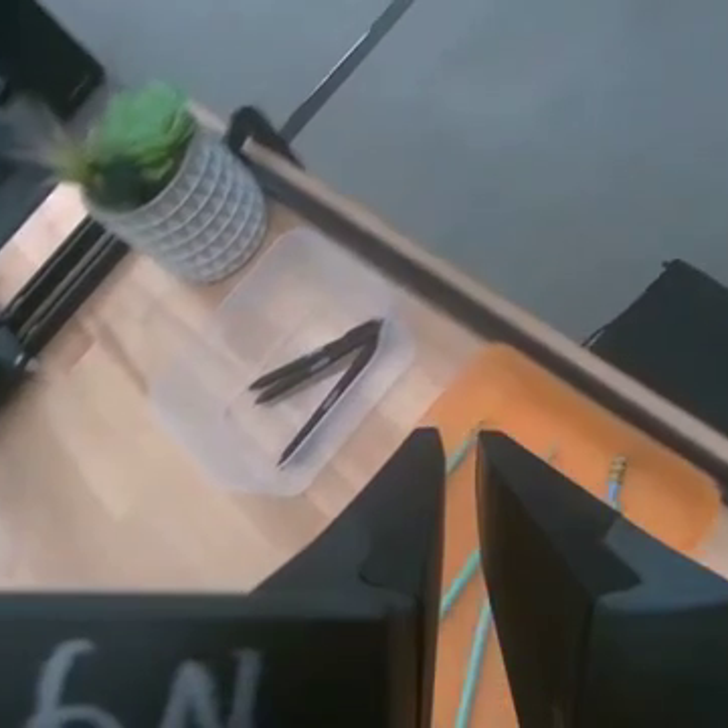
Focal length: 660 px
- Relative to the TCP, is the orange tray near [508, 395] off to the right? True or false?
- True.
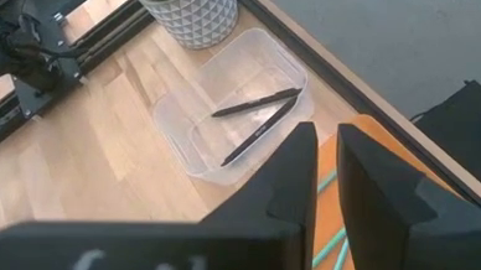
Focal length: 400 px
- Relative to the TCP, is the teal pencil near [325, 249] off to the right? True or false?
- True.
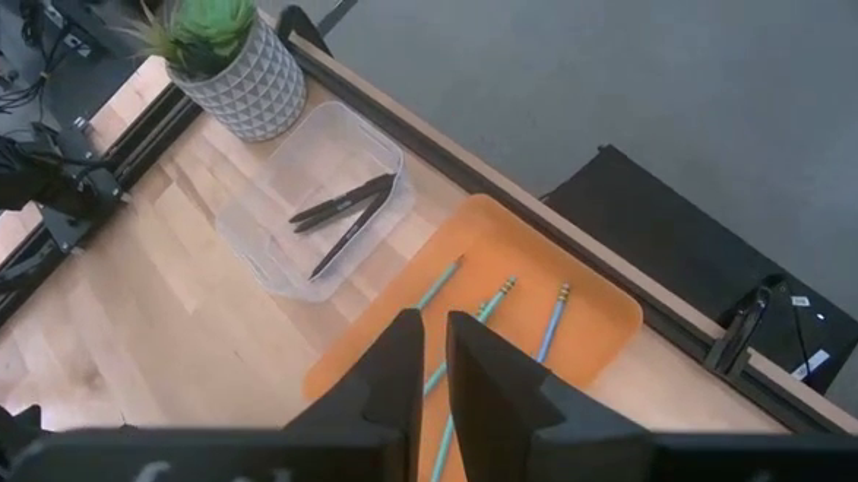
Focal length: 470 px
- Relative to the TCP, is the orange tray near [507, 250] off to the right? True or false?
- True.
